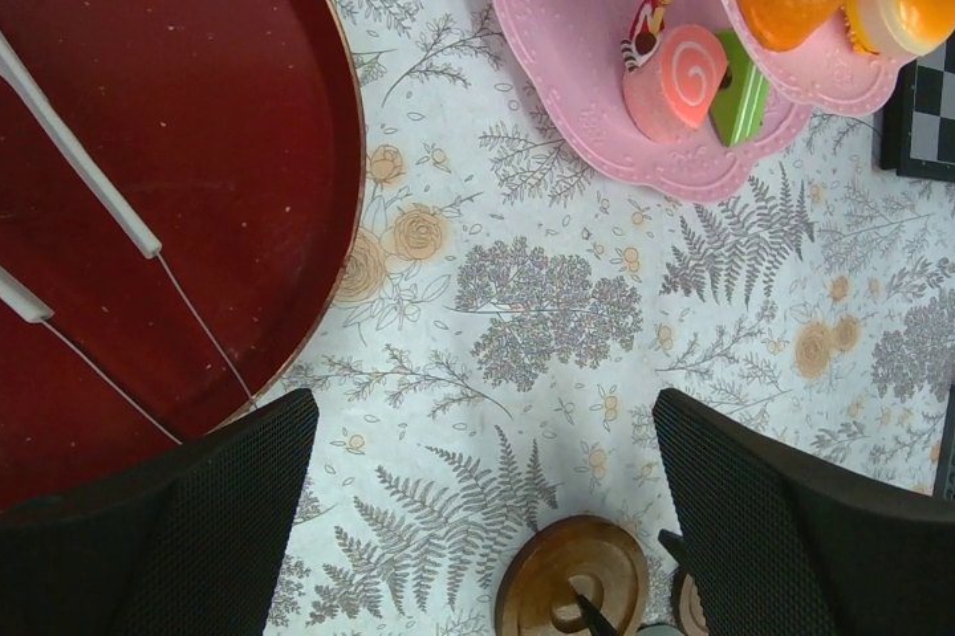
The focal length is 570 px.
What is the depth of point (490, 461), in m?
0.336
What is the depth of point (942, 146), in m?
0.466
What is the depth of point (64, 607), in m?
0.062
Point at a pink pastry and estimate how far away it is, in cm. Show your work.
Position in the image: (670, 85)
Opposite edges: (651, 57), (706, 112)
Size in the image = sqrt((706 - 651)^2 + (112 - 57)^2) = 78 px
Real size: about 4.7 cm
Depth = focal length * real size / size in the image = 570 * 4.7 / 78 = 34.3 cm
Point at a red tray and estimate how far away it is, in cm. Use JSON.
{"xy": [198, 86], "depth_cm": 25.3}
